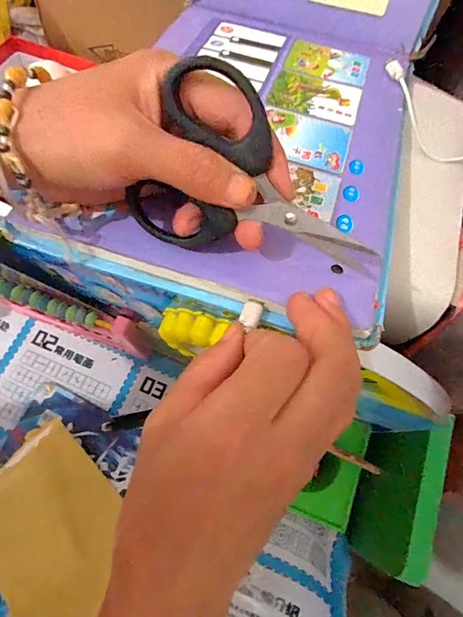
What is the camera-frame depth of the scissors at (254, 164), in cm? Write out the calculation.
Edge pixels: (191, 56), (336, 254)
Actual span across the line of sight ≈ 11.3 cm
Span in the image = √((336 - 191)² + (254 - 56)²) = 245 px
Focal length ≈ 370 px
Depth = focal length × actual span / span in the image = 370 × 11.3 / 245 = 17.1 cm
